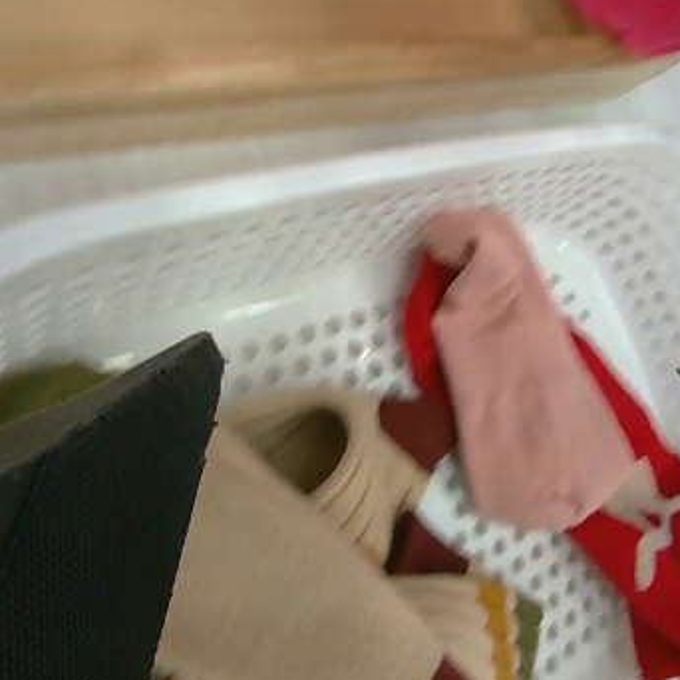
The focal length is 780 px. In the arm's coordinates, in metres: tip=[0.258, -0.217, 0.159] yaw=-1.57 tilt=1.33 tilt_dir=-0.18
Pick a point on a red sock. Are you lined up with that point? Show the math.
Red sock: pixel (671, 603)
Where the gripper would land if lowered vertically: (190, 442)
Gap right in the image ≈ 0.198 m
Gap up in the image ≈ -0.052 m
Image right, in the arm's axes = (cos(yaw), sin(yaw)) = (cos(-1.57), sin(-1.57)) = (0.001, -1.000)
Image up, in the arm's axes = (-sin(yaw), cos(yaw)) = (1.000, 0.001)
Move = gap right × image right + gap up × image up = 0.198 × (0.001, -1.000) + (-0.052) × (1.000, 0.001) = (-0.052, -0.198) m
New position = tip + move = (0.258, -0.217) + (-0.052, -0.198) = (0.206, -0.415) m
Distance to move = √((-0.052)² + (-0.198)²) = 0.205 m
Lined up (within 0.02 m)? 0.205 ≥ 0.02, so no
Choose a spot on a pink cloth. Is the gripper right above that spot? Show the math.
Pink cloth: pixel (547, 454)
Where the gripper would land if lowered vertically: (190, 442)
Gap right in the image ≈ 0.131 m
Gap up in the image ≈ 0.003 m
Image right, in the arm's axes = (cos(yaw), sin(yaw)) = (cos(-1.57), sin(-1.57)) = (0.001, -1.000)
Image up, in the arm's axes = (-sin(yaw), cos(yaw)) = (1.000, 0.001)
Move = gap right × image right + gap up × image up = 0.131 × (0.001, -1.000) + 0.003 × (1.000, 0.001) = (0.003, -0.131) m
New position = tip + move = (0.258, -0.217) + (0.003, -0.131) = (0.261, -0.348) m
Distance to move = √(0.003² + (-0.131)²) = 0.131 m
Lined up (within 0.02 m)? 0.131 ≥ 0.02, so no
